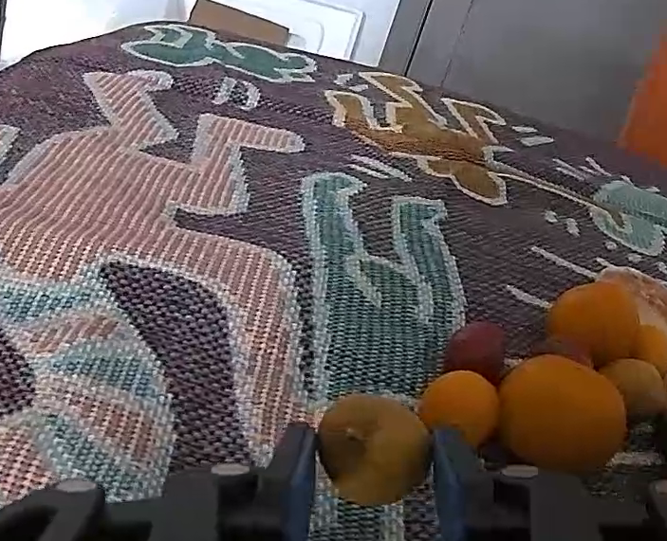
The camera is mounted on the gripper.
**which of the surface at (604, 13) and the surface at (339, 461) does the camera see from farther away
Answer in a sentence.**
The surface at (604, 13) is more distant.

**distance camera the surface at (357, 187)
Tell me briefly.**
34.0 cm from the camera.

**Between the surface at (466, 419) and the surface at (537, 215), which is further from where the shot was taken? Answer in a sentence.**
The surface at (537, 215) is more distant.

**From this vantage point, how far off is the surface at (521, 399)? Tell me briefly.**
About 20.6 cm from the camera.

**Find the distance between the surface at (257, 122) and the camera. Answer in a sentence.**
The depth is 38.1 cm.

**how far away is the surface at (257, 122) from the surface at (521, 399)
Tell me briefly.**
Roughly 23.5 cm.

